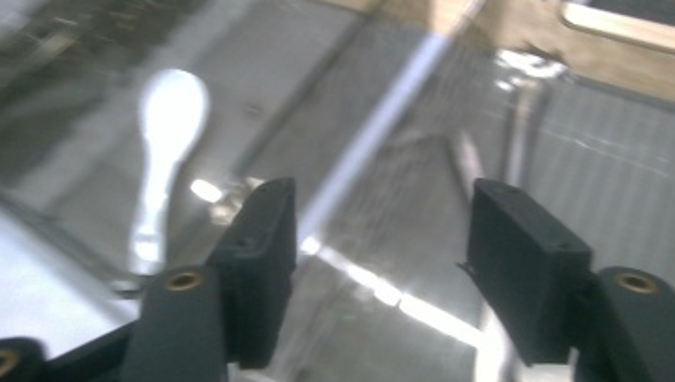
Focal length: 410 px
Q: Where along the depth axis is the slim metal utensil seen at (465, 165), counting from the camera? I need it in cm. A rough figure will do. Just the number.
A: 24
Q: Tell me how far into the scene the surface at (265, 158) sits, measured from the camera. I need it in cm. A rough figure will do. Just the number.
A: 18
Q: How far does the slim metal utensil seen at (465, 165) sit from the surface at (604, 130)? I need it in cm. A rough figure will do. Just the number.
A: 9
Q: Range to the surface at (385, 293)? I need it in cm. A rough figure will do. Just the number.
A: 21
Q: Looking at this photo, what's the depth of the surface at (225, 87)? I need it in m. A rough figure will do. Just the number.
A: 0.30
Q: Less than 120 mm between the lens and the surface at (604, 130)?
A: no
